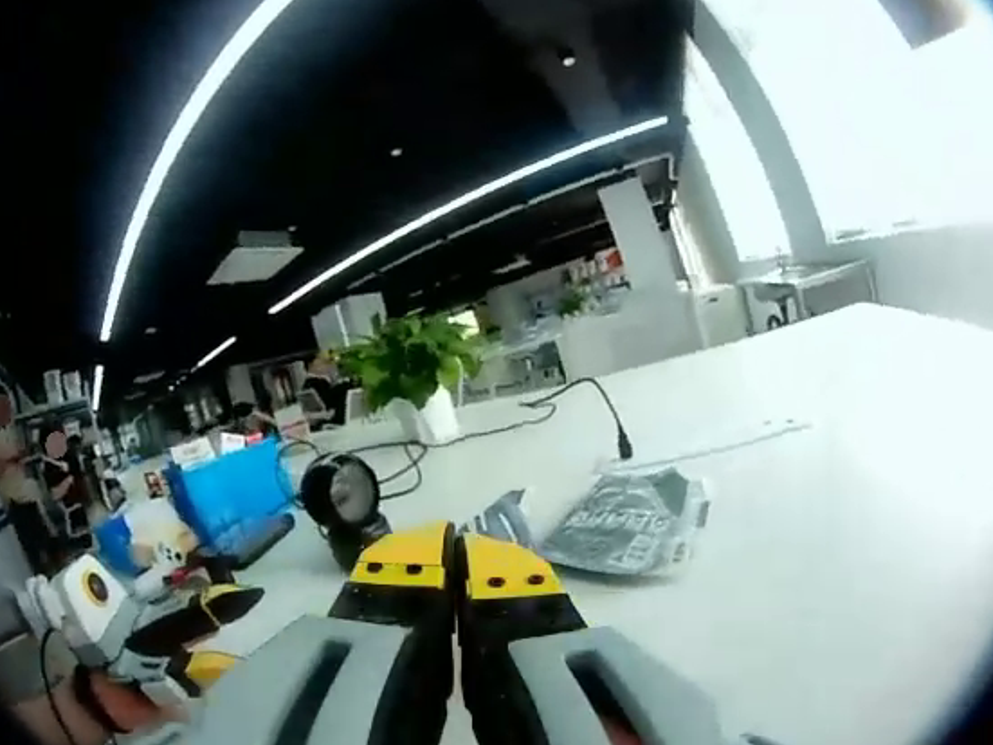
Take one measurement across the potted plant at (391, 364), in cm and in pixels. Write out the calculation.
Real size ≈ 27.4 cm
Edges: (344, 350), (456, 385)
Apparent size = √((456 - 344)² + (385 - 350)²) = 117 px
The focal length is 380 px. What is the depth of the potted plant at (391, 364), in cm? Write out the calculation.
Distance = focal length × real size / apparent size = 380 × 27.4 / 117 = 89.0 cm
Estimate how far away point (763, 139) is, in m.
1.547
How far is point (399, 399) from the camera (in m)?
0.907
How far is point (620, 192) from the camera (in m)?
4.862
